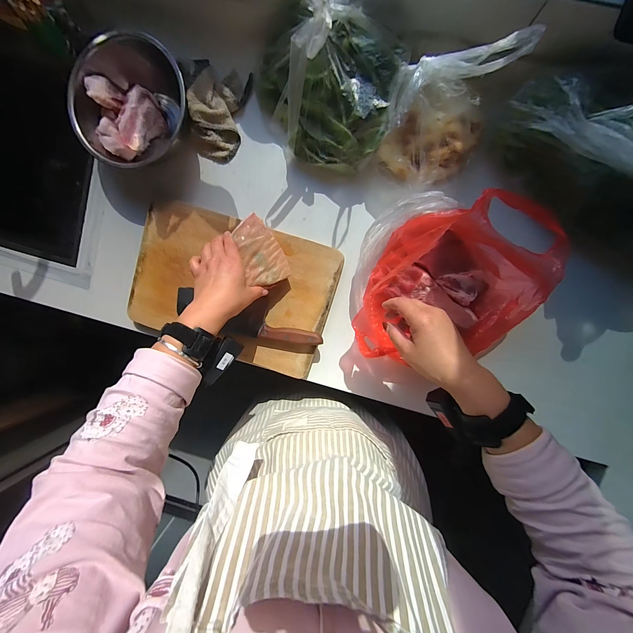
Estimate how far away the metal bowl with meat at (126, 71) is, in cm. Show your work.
Endpoints: (125, 30), (126, 169)
Physical size ≈ 23.8 cm
Size in pixels = √((126 - 125)² + (169 - 30)²) = 139 px
Focal length ≈ 280 px
Depth = focal length · physical size / size in pixels = 280 · 23.8 / 139 = 47.9 cm
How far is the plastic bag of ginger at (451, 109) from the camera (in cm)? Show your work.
Endpoints: (526, 27), (431, 185)
Physical size ≈ 27.4 cm
Size in pixels = √((526 - 431)² + (185 - 27)²) = 184 px
Depth = focal length · physical size / size in pixels = 280 · 27.4 / 184 = 41.7 cm
